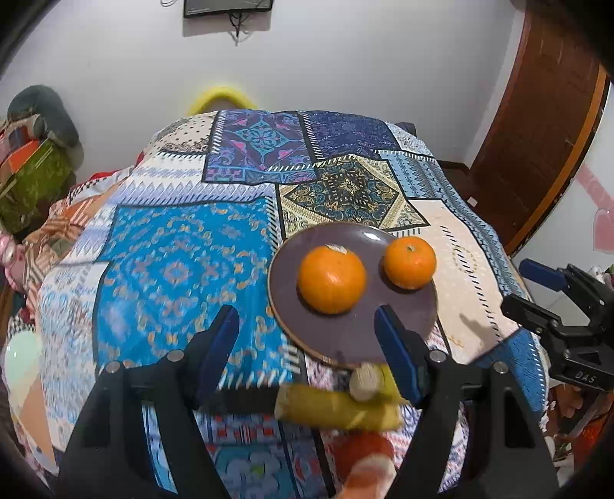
Input: Turning the camera which way, left or right, would succeed in moving the smaller orange near <410, 262> toward the centre of the frame?
[1] right [2] left
Output: 1
Input: To find the smaller orange near <410, 262> in a copy of this photo flipped top-to-bottom, should you look on the right or left?
[1] right [2] left
Output: 1
